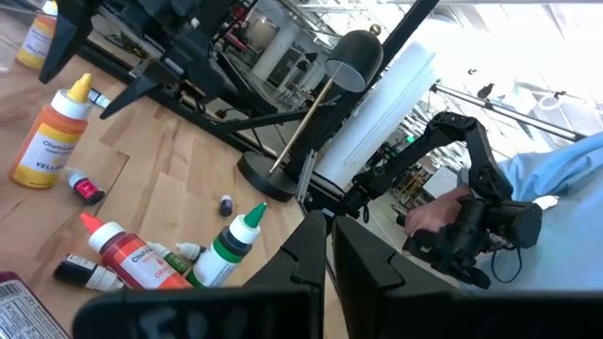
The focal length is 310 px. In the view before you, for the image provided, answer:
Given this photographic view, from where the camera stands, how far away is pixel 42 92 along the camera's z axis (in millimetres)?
315

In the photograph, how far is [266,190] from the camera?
0.49m

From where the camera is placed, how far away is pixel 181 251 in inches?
10.53

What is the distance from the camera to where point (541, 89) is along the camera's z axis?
320.5cm

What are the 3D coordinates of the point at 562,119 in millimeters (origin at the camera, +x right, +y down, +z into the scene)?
(2696, -571, 3141)

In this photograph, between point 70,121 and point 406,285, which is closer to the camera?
point 406,285

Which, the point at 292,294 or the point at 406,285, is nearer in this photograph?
the point at 292,294

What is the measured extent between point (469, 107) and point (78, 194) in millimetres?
4032

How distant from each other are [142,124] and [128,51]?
0.28 meters

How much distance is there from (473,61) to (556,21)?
2.547 ft

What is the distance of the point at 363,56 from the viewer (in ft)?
1.62

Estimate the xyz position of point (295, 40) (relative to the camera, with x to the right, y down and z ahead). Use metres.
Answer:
(-0.088, -1.347, 3.079)

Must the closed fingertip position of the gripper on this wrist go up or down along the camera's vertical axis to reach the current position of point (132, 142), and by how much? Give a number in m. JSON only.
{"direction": "up", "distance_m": 0.055}

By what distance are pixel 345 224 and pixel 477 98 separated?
4062 millimetres

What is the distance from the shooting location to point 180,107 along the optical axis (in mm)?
506

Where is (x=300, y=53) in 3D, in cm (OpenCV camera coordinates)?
(-4.1, -122.1, 307.8)

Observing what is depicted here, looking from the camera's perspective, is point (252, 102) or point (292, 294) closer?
point (292, 294)

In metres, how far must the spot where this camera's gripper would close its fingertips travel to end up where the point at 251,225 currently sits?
0.13

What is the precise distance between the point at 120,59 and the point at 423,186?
3.06 meters

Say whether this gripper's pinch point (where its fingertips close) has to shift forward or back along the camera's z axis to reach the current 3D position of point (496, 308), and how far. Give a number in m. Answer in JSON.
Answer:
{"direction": "back", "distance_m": 0.074}

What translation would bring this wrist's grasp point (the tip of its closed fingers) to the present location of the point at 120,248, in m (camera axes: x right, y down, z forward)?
(-0.138, 0.033, 0.101)

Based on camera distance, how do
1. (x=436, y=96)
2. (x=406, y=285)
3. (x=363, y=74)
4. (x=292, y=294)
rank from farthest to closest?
(x=436, y=96)
(x=363, y=74)
(x=406, y=285)
(x=292, y=294)

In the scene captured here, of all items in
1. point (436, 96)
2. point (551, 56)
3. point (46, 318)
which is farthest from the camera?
point (436, 96)

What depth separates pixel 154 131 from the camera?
0.41 meters

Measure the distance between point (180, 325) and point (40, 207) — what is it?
0.25 m

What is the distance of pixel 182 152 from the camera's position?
0.41 meters

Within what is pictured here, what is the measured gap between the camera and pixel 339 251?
0.09m
